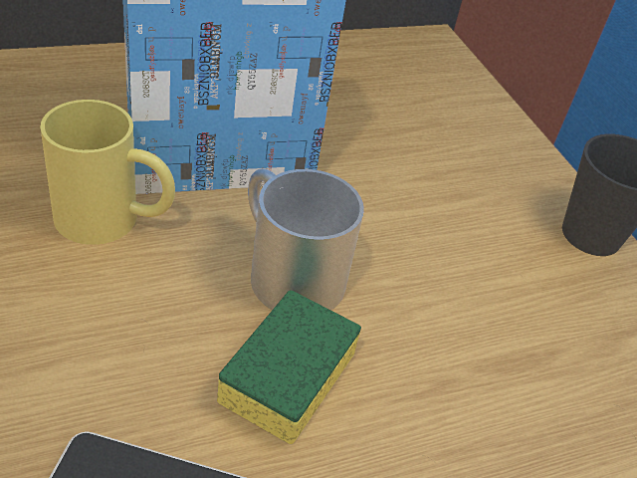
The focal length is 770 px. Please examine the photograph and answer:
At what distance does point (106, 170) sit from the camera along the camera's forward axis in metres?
0.581

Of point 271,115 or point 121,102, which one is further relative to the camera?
point 121,102

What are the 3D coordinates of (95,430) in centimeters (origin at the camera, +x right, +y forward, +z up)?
(-14.7, 50.7, -12.6)

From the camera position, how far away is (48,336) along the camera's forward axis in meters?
0.557

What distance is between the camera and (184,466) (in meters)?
0.489

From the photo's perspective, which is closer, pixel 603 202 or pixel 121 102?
pixel 603 202

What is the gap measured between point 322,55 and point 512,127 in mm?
297

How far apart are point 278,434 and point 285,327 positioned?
7.6 cm

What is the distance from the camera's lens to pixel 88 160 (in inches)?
22.36

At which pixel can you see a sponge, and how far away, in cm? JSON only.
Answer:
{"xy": [288, 365], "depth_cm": 52.5}

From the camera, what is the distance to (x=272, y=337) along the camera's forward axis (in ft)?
1.775

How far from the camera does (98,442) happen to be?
493 mm

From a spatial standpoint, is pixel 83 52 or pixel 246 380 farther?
pixel 83 52

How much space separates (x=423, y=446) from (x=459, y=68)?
0.521m

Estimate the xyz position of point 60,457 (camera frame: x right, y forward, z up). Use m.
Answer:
(-0.162, 0.484, -0.137)

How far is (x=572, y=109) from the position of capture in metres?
1.202

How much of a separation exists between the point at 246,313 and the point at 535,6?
2720 millimetres

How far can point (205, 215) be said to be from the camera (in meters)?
0.670

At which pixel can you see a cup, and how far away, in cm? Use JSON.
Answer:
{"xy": [603, 198], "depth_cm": 65.3}
